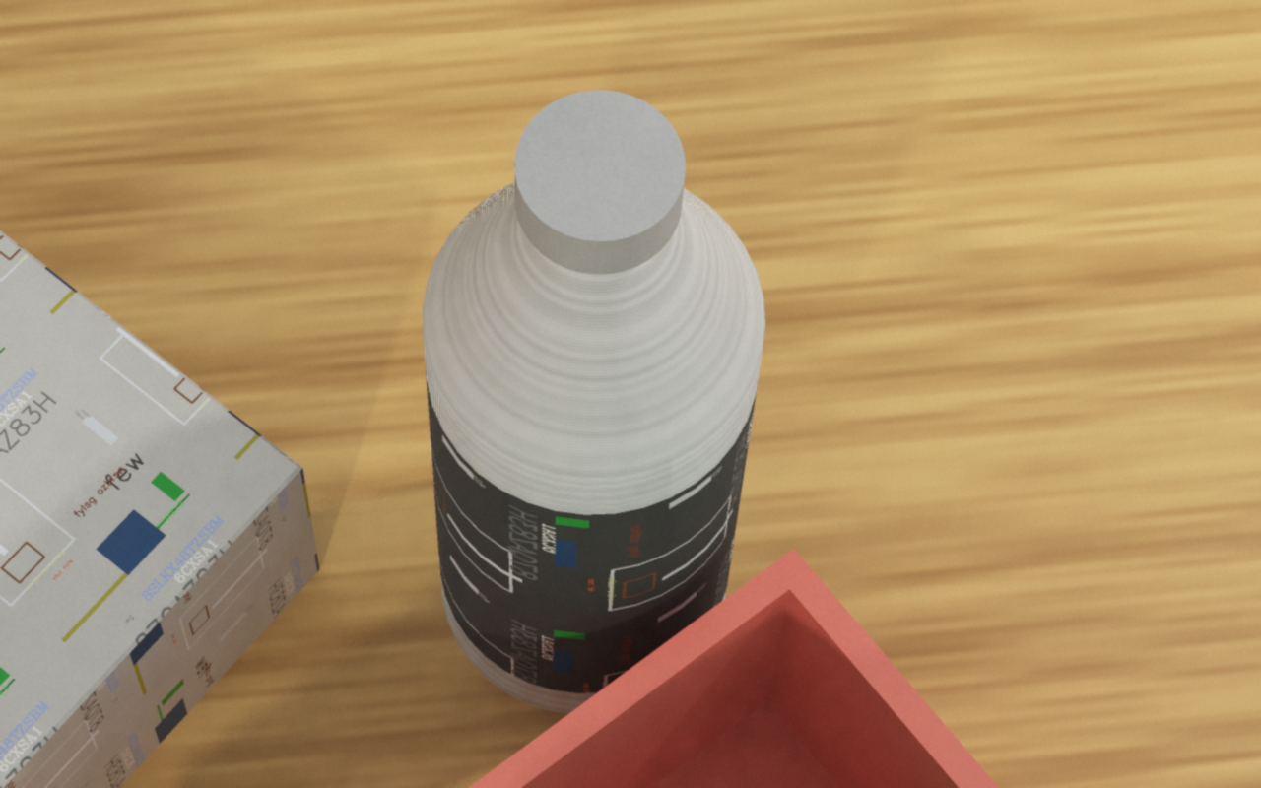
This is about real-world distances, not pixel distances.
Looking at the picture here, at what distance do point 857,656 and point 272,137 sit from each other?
0.221 meters

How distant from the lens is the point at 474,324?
2.014 feet

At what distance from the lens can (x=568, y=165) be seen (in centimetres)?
57.7

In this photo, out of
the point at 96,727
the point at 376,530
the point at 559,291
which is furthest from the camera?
the point at 376,530

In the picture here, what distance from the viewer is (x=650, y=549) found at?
662mm

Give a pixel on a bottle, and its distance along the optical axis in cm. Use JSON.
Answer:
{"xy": [588, 403], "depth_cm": 60.9}

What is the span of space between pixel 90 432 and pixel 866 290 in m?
0.197

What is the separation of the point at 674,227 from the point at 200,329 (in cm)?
23.0

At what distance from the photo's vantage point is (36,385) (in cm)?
71.1

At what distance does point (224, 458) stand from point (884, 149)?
0.198m

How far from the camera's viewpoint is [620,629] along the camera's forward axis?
0.701 metres

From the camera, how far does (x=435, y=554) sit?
2.508 feet

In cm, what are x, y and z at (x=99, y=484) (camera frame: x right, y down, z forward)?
(-11.3, 1.9, 70.2)

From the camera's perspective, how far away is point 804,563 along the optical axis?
0.686 meters

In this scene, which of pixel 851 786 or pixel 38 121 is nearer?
pixel 851 786

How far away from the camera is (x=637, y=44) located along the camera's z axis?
32.34 inches

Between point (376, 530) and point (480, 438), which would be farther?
point (376, 530)

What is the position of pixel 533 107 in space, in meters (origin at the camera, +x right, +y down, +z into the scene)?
(-0.024, -0.071, 0.813)
